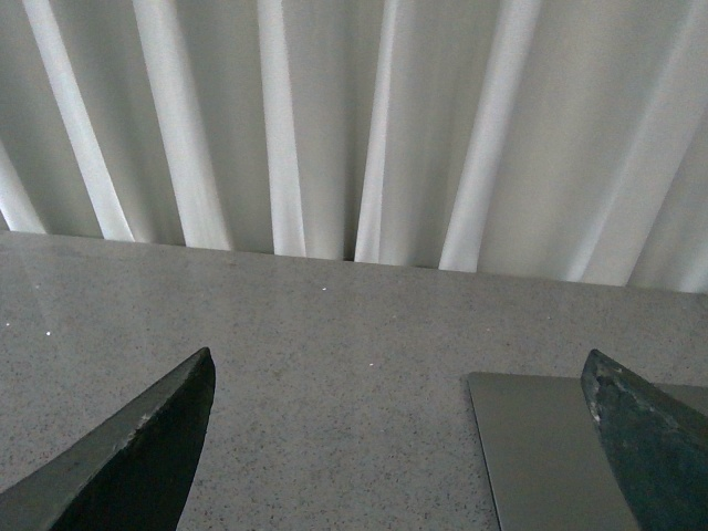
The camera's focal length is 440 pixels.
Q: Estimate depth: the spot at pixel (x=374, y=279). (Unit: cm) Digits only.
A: 64.7
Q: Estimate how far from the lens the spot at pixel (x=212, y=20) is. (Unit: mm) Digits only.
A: 536
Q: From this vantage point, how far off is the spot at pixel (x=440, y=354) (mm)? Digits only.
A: 518
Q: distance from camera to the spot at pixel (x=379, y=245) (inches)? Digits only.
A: 25.9
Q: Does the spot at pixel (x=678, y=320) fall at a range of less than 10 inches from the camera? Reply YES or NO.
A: NO
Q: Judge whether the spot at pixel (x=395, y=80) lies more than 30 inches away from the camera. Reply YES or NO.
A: NO
